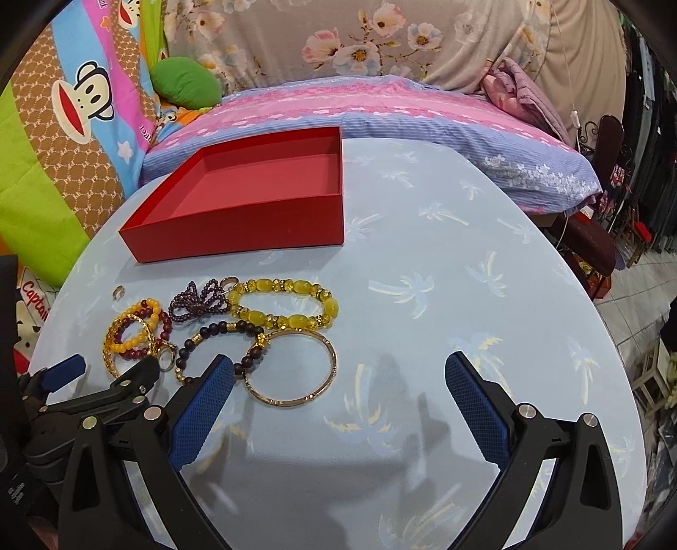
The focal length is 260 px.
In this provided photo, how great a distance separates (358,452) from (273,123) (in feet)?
1.854

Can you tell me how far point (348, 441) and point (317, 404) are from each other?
0.029m

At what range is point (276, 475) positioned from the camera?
11.3 cm

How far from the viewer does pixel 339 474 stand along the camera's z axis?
11.4 cm

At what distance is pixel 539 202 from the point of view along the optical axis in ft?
1.556

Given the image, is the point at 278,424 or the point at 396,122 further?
the point at 396,122

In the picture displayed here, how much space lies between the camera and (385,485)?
0.353ft

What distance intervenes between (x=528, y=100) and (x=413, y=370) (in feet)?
3.414

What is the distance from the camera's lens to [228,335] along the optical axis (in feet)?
0.581

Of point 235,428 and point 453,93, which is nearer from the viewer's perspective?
point 235,428

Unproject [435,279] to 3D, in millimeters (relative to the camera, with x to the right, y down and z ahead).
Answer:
(76, -4, 200)

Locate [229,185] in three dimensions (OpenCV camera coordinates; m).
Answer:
(-0.161, -0.144, 0.339)

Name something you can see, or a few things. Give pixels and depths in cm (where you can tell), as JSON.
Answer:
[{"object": "purple bead strand", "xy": [198, 303]}, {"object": "round table", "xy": [444, 275], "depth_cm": 20.2}, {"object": "small ring", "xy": [118, 291]}, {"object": "dark bead bracelet", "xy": [220, 334]}, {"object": "empty red box", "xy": [237, 230], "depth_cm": 21.8}, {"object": "thin gold bangle", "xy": [292, 368]}]

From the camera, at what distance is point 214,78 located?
76.0 cm

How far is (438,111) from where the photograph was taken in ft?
1.763

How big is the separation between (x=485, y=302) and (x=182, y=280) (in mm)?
266

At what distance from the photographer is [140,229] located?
20.3 centimetres
